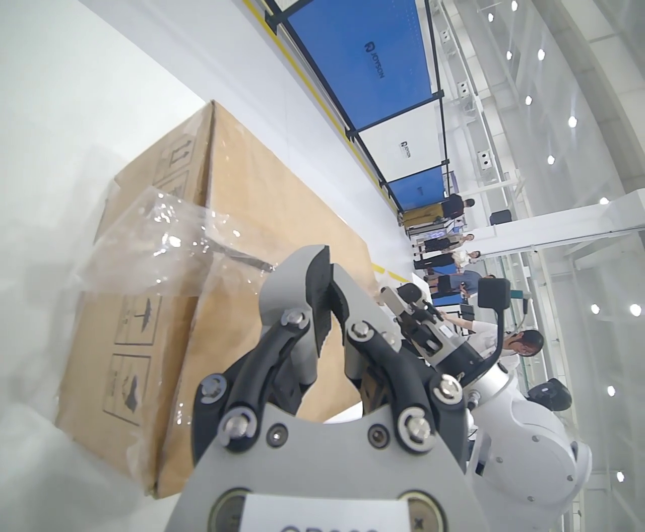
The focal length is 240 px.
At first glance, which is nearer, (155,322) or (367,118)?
(155,322)

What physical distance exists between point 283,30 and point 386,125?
1.50 metres

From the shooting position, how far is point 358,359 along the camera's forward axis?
84 mm

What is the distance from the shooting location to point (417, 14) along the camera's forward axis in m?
1.74

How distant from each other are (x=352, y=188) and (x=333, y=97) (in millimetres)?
958

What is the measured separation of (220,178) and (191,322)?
9.2 centimetres

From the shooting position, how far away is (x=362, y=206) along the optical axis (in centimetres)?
304.3

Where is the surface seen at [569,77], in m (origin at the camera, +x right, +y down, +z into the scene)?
(6.531, -5.135, 5.694)

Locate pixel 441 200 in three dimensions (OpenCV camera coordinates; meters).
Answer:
(2.260, -1.311, 4.811)

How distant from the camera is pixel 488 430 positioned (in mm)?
260

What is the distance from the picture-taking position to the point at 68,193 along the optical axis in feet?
0.67

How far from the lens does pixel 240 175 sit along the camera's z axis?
172 mm

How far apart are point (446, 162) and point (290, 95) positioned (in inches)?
106.90

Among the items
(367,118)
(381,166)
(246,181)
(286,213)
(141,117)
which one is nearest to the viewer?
(246,181)

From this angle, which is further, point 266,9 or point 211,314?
point 266,9

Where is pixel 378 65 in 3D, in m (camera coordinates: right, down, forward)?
(0.456, -1.868, 2.163)

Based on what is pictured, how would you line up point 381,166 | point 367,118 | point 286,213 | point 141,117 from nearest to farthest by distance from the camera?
point 286,213
point 141,117
point 367,118
point 381,166

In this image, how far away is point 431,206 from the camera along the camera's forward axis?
198.69 inches

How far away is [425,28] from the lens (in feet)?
6.41

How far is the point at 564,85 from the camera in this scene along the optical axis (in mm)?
5800

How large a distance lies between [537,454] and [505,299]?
162 mm

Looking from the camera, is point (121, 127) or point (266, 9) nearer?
point (121, 127)

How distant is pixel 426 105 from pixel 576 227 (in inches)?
220.75
